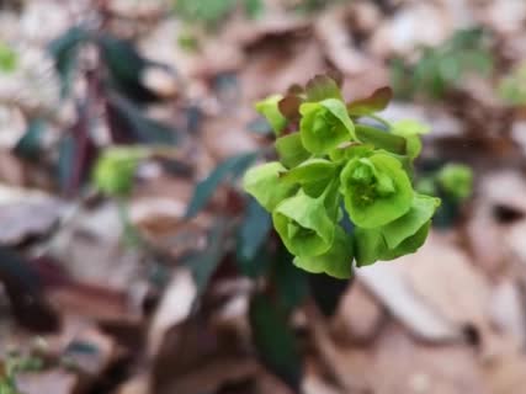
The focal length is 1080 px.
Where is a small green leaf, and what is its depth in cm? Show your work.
Pixel: (275, 339)
Edge pixels: (256, 294), (297, 392)
Size in the image = √((297 − 256)² + (392 − 294)²) = 106 px
Actual size ≈ 3.9 cm
Depth = focal length × actual size ÷ size in the image = 1080 × 3.9 ÷ 106 = 39.7 cm
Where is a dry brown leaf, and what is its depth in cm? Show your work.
Pixel: (405, 302)
Edge pixels: (365, 266), (453, 340)
Size in the image = √((453 − 365)² + (340 − 266)²) = 115 px
Actual size ≈ 5.2 cm
Depth = focal length × actual size ÷ size in the image = 1080 × 5.2 ÷ 115 = 48.8 cm
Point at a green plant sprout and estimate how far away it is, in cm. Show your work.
Pixel: (341, 180)
Edge pixels: (295, 86), (381, 259)
Size in the image = √((381 − 295)² + (259 − 86)²) = 193 px
Actual size ≈ 5.0 cm
Depth = focal length × actual size ÷ size in the image = 1080 × 5.0 ÷ 193 = 28.0 cm
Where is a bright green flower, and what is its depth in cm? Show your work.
Pixel: (397, 233)
Edge pixels: (356, 260), (439, 205)
Size in the image = √((439 − 356)² + (260 − 205)²) = 100 px
Actual size ≈ 2.5 cm
Depth = focal length × actual size ÷ size in the image = 1080 × 2.5 ÷ 100 = 27.0 cm
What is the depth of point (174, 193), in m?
0.541
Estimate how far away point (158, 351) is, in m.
0.447
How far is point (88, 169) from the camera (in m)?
0.511
